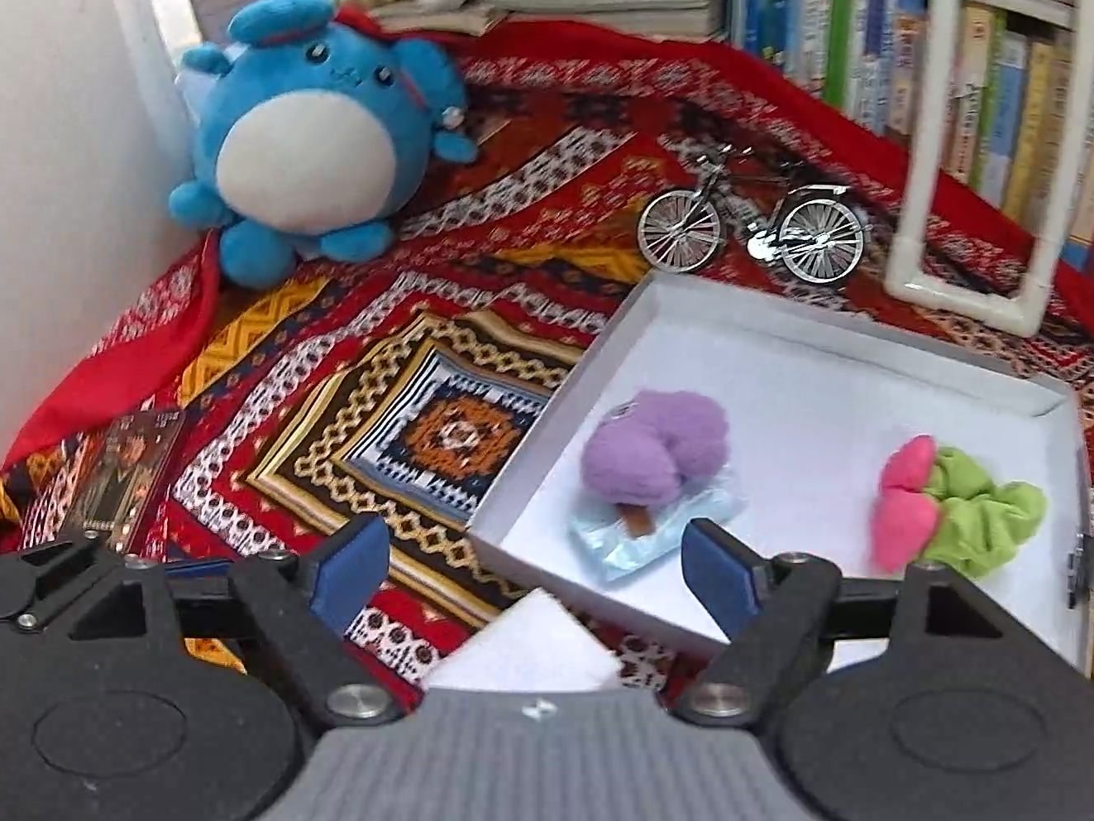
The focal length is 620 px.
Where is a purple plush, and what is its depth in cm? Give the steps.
Pixel: (651, 447)
Endpoints: (584, 447), (729, 451)
Apparent span = √((729 − 584)² + (451 − 447)²) = 145 px
Physical span ≈ 7.1 cm
Distance from the camera = focal length × physical span / apparent span = 620 × 7.1 / 145 = 30.4 cm
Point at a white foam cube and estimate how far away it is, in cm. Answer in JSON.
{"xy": [527, 650], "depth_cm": 20.7}
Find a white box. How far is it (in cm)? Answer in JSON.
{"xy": [821, 343], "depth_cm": 36.7}
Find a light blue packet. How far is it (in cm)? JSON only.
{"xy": [662, 534], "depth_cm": 28.2}
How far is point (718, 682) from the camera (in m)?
0.06
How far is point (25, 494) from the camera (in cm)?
34.5
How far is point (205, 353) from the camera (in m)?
0.44
